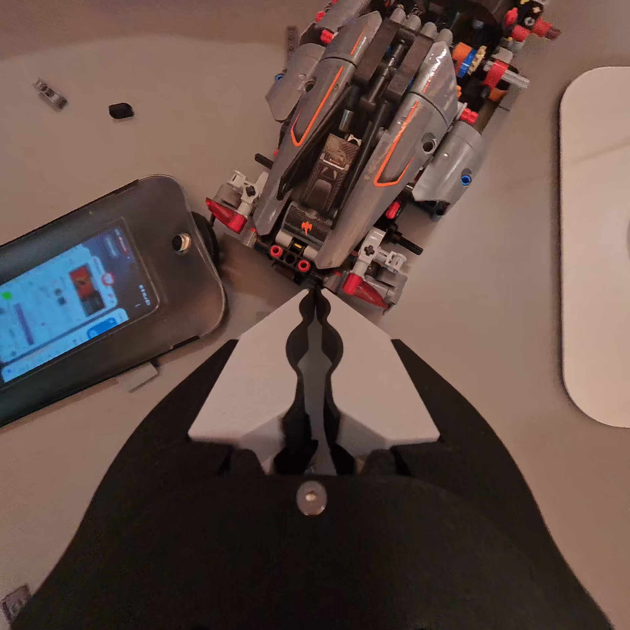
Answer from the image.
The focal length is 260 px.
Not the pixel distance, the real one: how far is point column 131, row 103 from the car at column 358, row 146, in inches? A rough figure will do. 7 in.
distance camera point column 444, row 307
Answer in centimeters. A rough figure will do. 17 cm.
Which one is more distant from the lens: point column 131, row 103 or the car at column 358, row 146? Point column 131, row 103.
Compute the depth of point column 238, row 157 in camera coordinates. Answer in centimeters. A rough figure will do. 18 cm.
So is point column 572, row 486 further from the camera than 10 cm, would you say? Yes.
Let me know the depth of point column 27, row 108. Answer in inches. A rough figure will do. 8 in.
